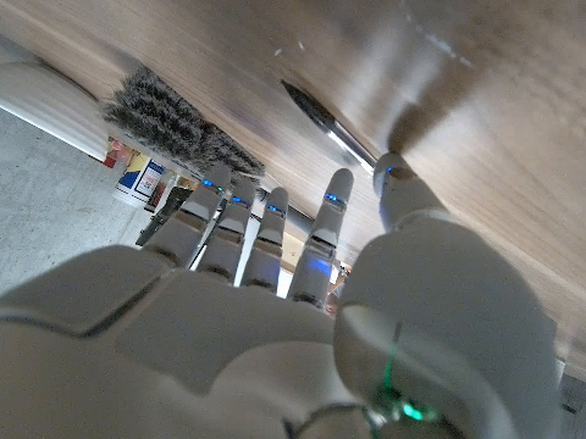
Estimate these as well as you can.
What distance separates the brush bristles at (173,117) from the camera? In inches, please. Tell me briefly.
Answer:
Somewhere near 8.6 inches.
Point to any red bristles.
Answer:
The camera can't see the red bristles from here.
